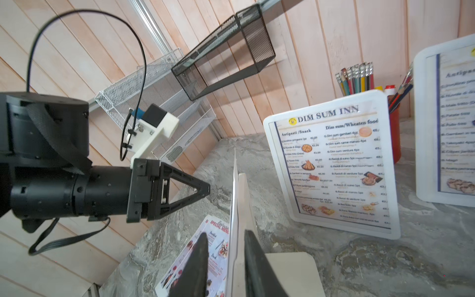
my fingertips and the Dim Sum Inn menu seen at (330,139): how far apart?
23.2 centimeters.
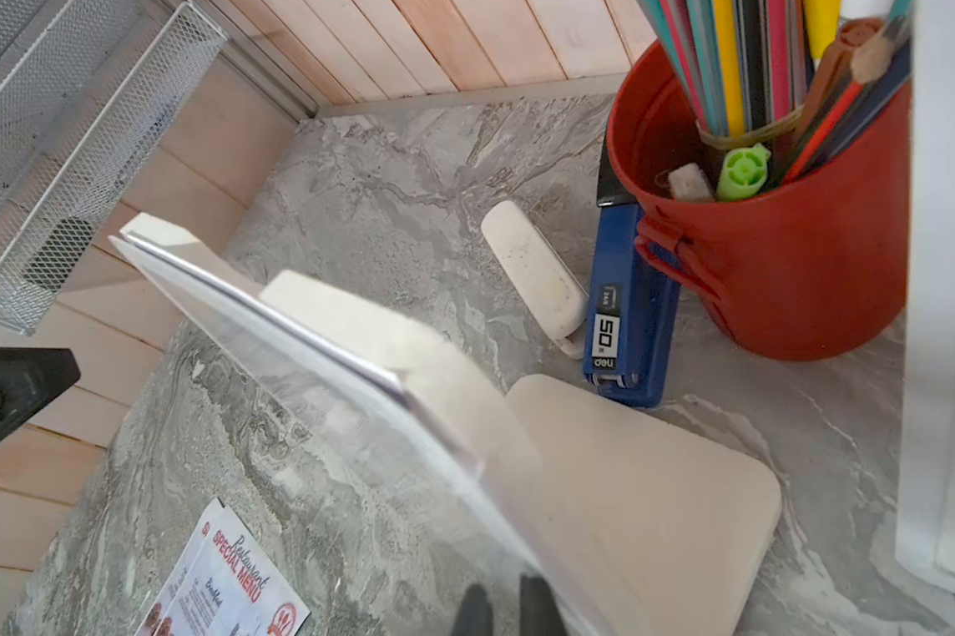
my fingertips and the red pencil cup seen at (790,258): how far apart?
15.0 centimeters.
